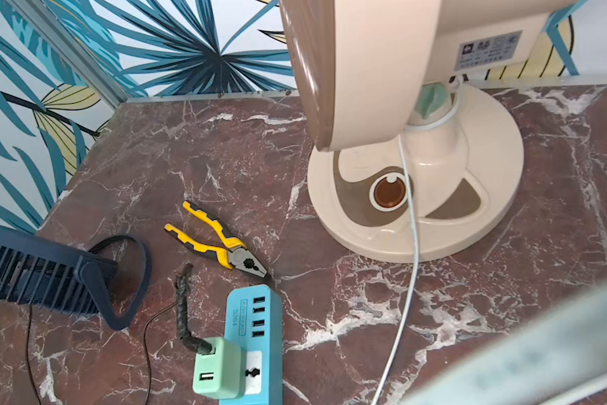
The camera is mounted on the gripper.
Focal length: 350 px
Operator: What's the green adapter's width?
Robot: roughly 4.0 centimetres
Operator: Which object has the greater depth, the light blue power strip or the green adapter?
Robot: The light blue power strip is more distant.
